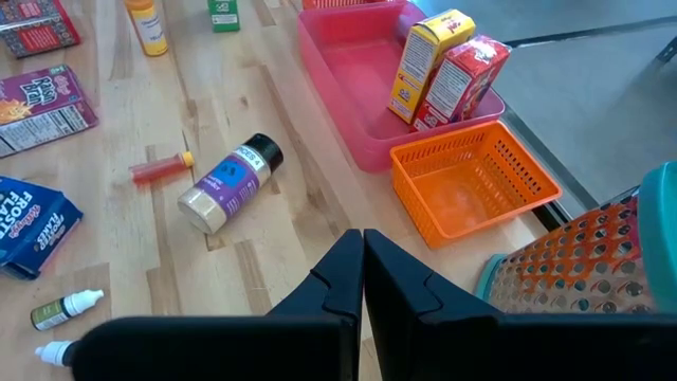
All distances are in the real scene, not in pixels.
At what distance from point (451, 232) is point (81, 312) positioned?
1.184 feet

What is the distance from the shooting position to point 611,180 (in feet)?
5.396

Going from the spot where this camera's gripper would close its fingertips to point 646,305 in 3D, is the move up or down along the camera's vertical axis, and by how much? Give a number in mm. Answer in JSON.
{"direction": "down", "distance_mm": 40}

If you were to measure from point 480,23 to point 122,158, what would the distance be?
2.577 metres

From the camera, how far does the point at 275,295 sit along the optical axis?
319 millimetres

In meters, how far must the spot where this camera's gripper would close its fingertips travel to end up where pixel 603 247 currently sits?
0.189

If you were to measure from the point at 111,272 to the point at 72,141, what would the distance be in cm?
18.0

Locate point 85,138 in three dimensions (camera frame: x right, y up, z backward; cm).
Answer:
(-29.1, 6.0, -39.6)

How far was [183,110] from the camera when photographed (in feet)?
1.431

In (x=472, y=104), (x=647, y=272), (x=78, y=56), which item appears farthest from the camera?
(x=78, y=56)

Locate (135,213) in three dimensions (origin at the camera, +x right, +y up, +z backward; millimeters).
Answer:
(-205, -25, -350)

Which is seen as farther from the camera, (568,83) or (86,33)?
(568,83)

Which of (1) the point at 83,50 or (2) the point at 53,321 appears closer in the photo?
(2) the point at 53,321

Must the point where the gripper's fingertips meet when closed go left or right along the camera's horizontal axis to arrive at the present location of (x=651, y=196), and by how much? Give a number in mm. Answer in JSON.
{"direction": "right", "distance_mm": 164}

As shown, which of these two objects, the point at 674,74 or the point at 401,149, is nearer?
the point at 401,149

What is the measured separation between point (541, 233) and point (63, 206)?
48.9cm

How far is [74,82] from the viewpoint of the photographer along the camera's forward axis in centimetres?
39.1

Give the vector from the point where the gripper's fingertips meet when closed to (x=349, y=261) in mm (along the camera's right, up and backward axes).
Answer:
(-7, 2, 29)

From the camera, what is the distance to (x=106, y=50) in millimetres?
486

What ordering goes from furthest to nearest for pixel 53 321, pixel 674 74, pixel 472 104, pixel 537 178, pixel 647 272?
pixel 674 74 → pixel 472 104 → pixel 537 178 → pixel 53 321 → pixel 647 272

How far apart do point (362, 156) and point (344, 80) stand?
0.165 metres

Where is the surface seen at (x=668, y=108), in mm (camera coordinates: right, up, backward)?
(1976, 479, -2019)

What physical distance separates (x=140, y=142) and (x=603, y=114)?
2358 millimetres

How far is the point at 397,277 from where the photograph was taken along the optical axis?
0.236 ft

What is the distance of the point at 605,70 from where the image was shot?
2.194 m

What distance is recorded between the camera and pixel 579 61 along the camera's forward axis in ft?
7.297

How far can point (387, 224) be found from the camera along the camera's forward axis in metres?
0.376
